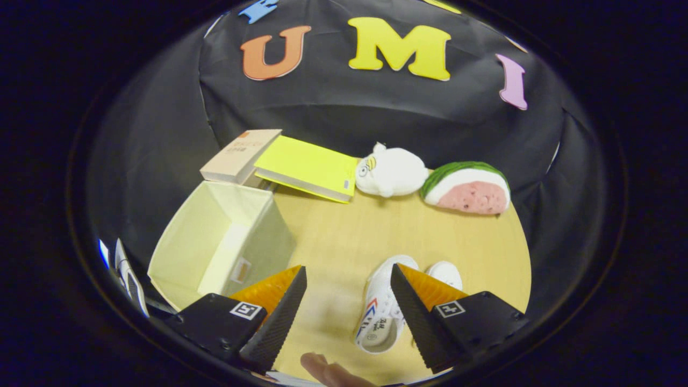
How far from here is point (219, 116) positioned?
560 mm

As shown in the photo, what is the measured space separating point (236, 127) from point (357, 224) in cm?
74.5

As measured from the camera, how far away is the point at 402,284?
109mm

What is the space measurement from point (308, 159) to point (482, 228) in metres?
0.543

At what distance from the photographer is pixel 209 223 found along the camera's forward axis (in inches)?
11.77

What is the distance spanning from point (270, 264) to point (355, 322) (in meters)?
0.191

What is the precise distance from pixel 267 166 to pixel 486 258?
24.40 inches

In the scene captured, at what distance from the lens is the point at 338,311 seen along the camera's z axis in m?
0.246

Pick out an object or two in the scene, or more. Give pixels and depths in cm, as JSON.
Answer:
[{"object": "yellow-green book", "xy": [309, 166], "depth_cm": 44.4}, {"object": "white plush toy", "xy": [389, 172], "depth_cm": 40.4}, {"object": "table", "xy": [344, 236], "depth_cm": 37.1}, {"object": "watermelon-slice plush", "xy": [466, 188], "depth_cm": 36.0}, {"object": "pale cream storage box", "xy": [215, 244], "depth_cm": 30.6}, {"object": "tan book", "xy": [239, 156], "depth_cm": 41.4}]

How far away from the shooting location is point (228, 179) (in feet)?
1.159

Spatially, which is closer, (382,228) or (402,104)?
(382,228)

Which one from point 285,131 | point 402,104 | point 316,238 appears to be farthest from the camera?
point 285,131

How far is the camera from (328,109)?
553mm

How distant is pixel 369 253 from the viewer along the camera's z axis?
34.1 cm

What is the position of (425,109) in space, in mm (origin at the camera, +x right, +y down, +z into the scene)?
(270, -356, 488)

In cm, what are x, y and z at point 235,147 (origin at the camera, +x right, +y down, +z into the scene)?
(-37.1, -19.3, 45.4)

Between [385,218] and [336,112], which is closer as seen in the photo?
[385,218]

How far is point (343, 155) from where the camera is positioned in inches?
20.65
